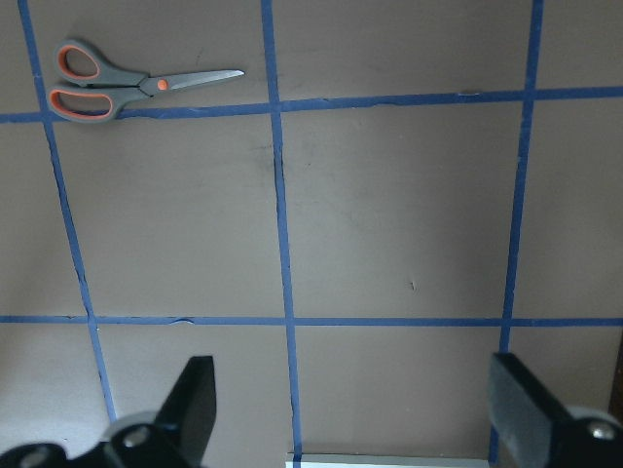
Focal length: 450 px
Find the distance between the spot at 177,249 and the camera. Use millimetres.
498 mm
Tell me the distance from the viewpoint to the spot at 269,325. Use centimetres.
51.4 cm
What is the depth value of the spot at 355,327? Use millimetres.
503 mm
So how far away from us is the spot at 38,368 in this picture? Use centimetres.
56.2 cm
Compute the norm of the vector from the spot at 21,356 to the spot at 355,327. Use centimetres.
41.8 cm
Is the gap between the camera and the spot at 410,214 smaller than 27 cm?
no
